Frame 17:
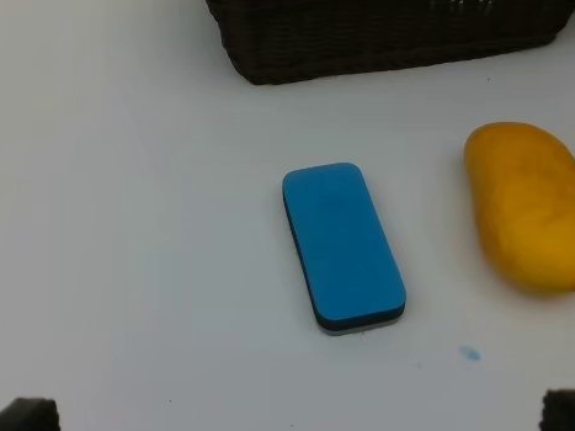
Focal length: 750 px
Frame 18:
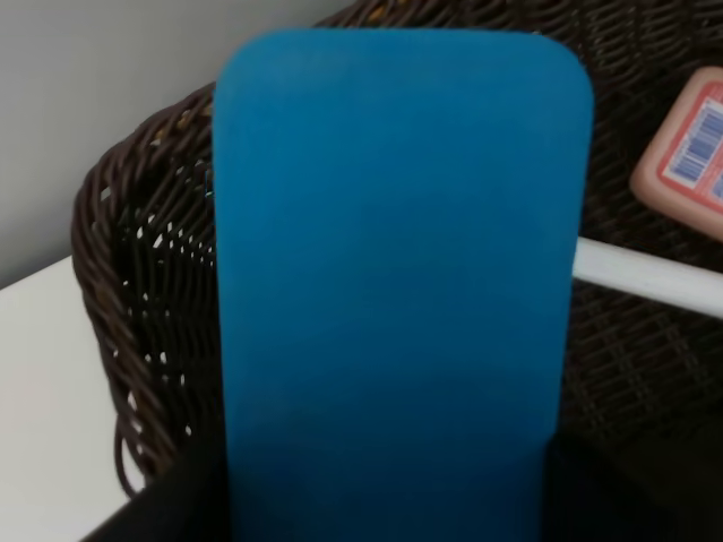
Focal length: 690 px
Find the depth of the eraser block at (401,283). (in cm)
around 9.4 cm

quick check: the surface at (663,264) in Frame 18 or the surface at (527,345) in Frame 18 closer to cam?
the surface at (527,345) in Frame 18

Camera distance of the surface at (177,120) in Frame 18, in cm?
around 23.4 cm

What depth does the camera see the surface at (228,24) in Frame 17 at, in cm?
around 48.0 cm

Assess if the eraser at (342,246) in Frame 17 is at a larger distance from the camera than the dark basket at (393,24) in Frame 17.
no

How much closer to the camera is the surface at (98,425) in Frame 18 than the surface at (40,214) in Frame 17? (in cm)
12.4 cm

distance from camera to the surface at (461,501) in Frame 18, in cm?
around 10.1 cm

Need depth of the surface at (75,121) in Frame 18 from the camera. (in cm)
around 31.7 cm

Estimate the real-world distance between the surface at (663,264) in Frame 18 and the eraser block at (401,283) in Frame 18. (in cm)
around 20.0 cm

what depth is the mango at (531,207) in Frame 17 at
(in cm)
around 39.0 cm

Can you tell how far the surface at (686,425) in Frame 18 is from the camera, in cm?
around 26.7 cm

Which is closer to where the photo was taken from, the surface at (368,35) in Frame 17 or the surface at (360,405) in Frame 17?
the surface at (360,405) in Frame 17

